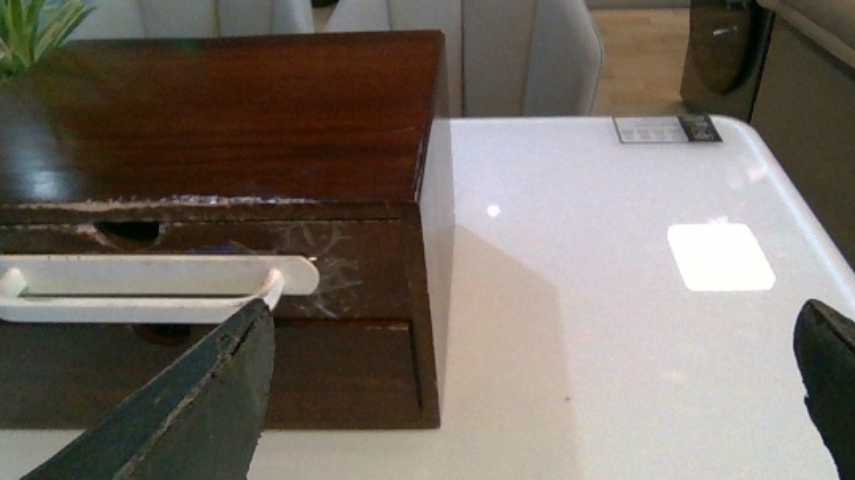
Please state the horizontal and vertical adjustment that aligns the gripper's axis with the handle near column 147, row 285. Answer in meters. Left by 0.210 meters, then down by 0.177 meters.
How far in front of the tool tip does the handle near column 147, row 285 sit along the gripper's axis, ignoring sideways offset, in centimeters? About 22.1 centimeters.
